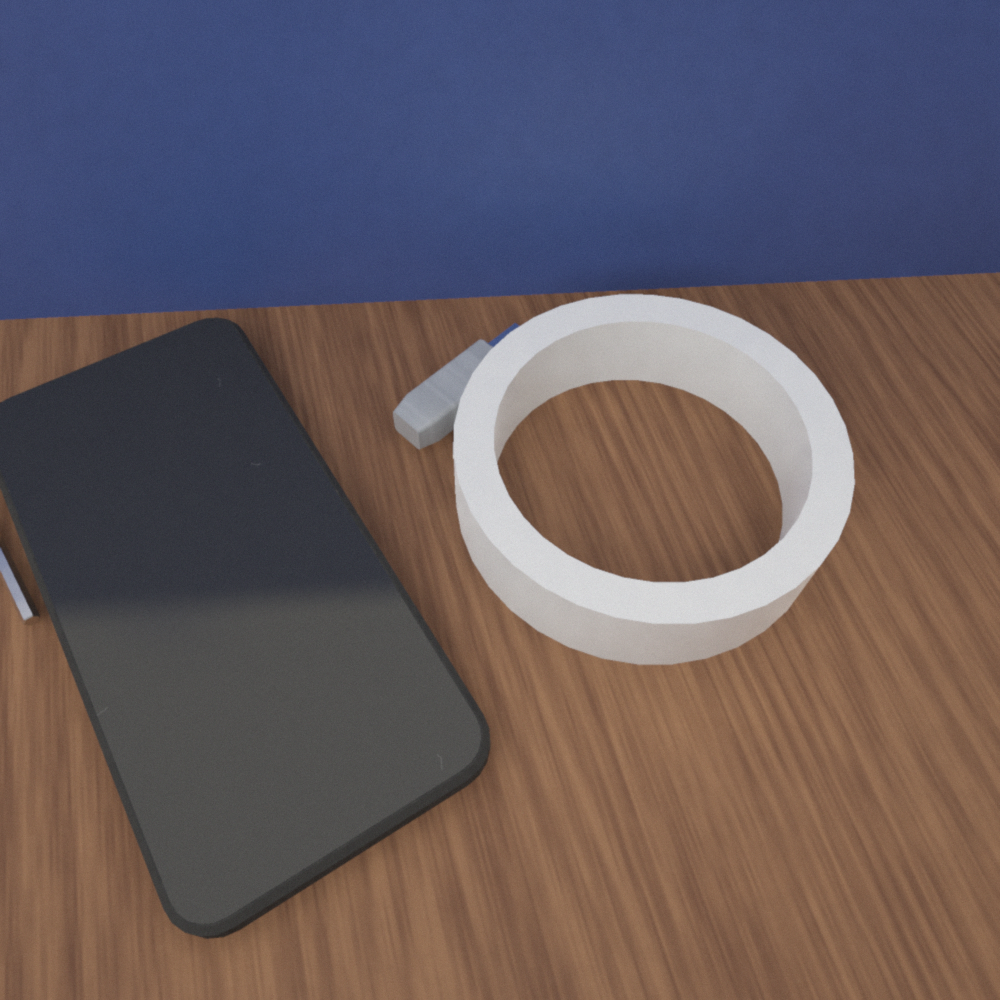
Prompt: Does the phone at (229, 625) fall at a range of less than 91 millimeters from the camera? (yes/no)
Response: No

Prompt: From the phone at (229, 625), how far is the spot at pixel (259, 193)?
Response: Roughly 112 millimeters

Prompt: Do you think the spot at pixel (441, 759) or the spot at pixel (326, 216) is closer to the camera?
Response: The spot at pixel (441, 759)

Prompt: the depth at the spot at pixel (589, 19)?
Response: Roughly 192 millimeters

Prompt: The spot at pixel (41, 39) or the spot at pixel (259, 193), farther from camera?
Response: The spot at pixel (259, 193)

